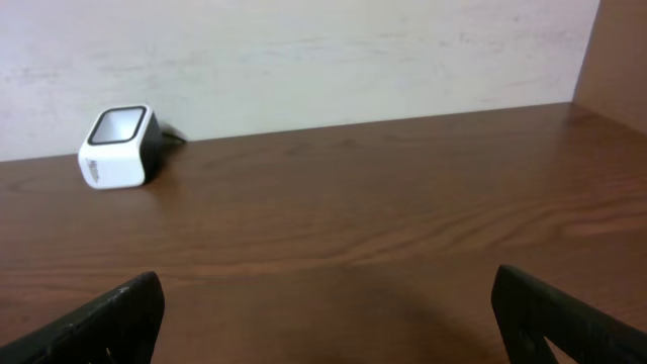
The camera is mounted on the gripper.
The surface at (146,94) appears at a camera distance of 553 mm.
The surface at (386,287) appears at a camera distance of 293 mm.
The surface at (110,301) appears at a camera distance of 75 mm.
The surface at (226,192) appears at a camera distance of 446 mm.
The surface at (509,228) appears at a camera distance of 346 mm.
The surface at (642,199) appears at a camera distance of 368 mm.
